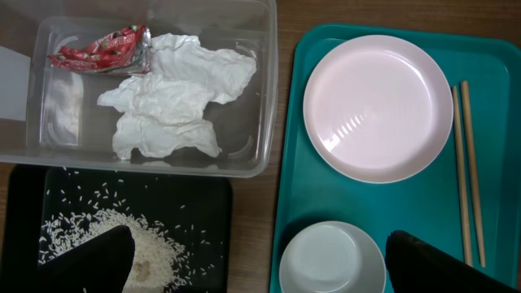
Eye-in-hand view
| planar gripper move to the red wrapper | left 17.5 cm, then up 3.2 cm |
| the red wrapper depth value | 31.8 cm |
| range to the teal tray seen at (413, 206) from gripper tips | 32.4 cm |
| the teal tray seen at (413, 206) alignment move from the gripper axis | right 20.0 cm, then down 15.0 cm |
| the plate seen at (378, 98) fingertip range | 31.3 cm |
